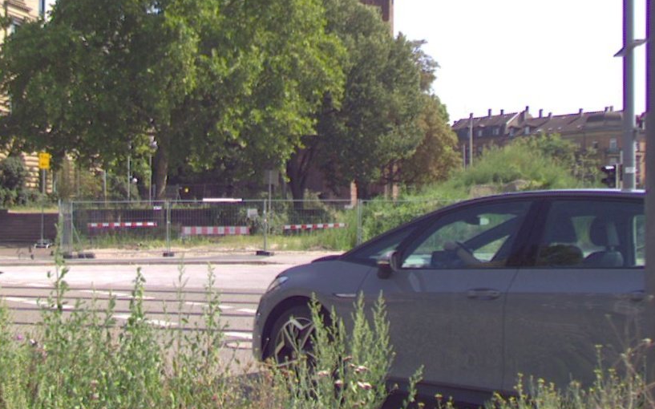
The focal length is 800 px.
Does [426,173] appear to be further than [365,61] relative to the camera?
Yes

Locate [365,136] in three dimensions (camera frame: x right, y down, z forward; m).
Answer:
(2.13, -3.88, 47.85)

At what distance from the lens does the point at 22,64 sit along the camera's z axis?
34520mm

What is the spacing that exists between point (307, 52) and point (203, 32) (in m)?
5.60

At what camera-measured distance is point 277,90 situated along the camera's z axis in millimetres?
39404

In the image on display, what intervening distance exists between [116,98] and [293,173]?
55.1 feet

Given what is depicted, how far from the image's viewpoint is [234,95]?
38.6m

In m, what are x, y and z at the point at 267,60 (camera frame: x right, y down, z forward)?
(-3.01, -6.87, 39.17)

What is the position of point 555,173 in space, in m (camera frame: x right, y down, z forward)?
(13.13, -1.80, 49.06)

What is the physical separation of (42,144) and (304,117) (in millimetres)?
14421

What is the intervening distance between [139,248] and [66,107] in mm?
7176

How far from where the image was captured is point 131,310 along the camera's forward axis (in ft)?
40.3

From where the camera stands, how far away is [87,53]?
36.6 m

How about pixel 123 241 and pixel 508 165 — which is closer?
pixel 123 241

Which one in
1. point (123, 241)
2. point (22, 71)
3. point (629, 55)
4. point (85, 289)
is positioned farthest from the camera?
point (123, 241)

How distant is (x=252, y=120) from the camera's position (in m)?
38.4

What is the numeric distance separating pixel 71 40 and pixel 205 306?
26423mm

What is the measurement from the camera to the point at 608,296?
4589mm

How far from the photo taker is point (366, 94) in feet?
158

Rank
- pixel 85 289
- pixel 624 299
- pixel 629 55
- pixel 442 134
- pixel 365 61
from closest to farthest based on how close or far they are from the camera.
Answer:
1. pixel 624 299
2. pixel 85 289
3. pixel 629 55
4. pixel 365 61
5. pixel 442 134

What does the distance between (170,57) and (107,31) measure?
363 cm

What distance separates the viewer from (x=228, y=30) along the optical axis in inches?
1515

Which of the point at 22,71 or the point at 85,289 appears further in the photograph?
the point at 22,71
